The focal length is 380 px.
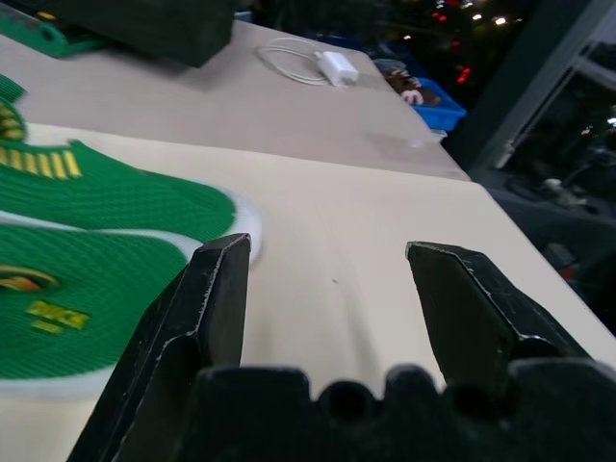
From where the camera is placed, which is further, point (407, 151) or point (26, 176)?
point (407, 151)

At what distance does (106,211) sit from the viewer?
179 millimetres

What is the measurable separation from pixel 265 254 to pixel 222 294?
0.486 feet

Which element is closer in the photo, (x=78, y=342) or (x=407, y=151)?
(x=78, y=342)

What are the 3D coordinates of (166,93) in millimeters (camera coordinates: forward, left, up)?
(350, 128, 126)

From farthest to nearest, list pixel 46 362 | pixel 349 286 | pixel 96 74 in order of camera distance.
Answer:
pixel 96 74
pixel 349 286
pixel 46 362

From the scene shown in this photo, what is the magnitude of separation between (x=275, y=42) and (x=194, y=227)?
481 millimetres

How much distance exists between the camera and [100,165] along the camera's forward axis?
19.0cm

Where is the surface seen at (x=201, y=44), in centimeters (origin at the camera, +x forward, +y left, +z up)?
(37.2, 10.1, 18.2)

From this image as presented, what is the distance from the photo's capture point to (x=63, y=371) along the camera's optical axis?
13.6 cm

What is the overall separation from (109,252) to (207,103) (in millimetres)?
236

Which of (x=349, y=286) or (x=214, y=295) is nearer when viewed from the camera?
(x=214, y=295)

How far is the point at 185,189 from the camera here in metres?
0.213

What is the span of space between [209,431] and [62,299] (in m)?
0.130

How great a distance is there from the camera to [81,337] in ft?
0.473

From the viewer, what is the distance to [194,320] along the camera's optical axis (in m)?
0.064

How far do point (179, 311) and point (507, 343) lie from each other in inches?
2.21

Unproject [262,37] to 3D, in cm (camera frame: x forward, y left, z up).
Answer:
(57.9, 6.4, 29.5)

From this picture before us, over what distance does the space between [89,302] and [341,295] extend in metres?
0.125

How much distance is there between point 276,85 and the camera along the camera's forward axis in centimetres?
45.4

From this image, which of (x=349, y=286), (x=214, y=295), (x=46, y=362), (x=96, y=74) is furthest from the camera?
(x=96, y=74)

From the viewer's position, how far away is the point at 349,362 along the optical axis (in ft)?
0.607

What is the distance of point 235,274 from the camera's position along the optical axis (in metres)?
0.084
